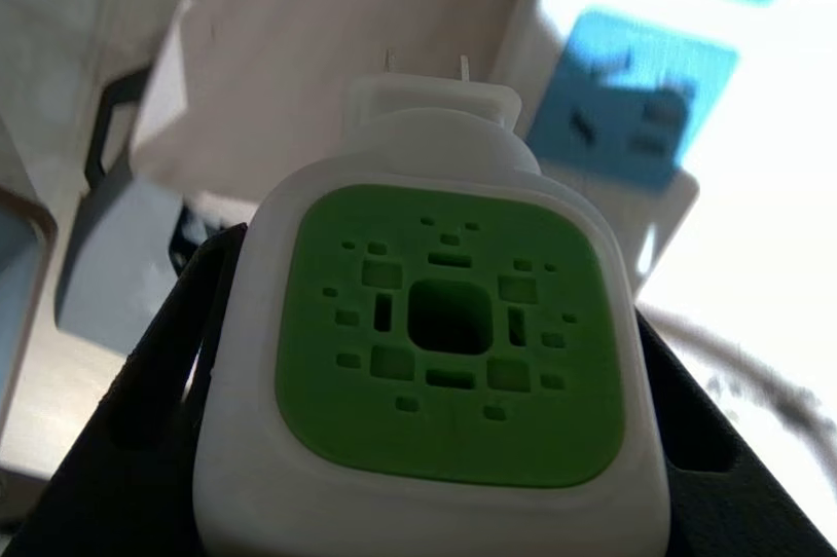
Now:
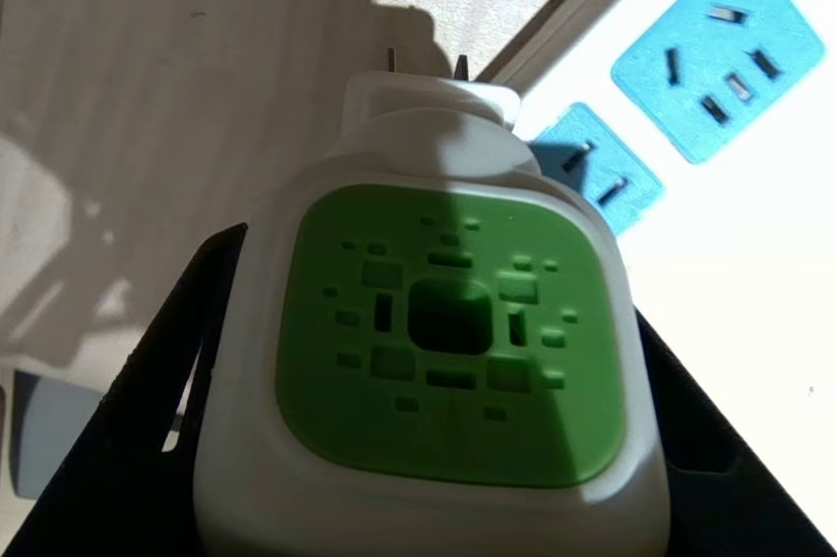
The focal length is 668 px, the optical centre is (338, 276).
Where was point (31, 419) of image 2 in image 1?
[85, 259]
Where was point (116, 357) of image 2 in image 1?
hidden
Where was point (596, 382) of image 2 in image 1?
on the gripper
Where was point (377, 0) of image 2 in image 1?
out of view
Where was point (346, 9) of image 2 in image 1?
out of view
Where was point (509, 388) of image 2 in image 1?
on the gripper
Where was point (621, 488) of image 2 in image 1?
on the gripper
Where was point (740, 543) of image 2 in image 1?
on the gripper
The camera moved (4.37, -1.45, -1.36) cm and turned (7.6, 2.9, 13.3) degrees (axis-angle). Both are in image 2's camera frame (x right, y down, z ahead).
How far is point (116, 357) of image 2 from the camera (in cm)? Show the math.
Match in image 1: hidden, so can't triangulate
Depth ~ 25.2 cm
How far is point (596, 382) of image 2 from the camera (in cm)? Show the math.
Match in image 1: it moves with the camera, so can't triangulate
Depth ~ 7.6 cm
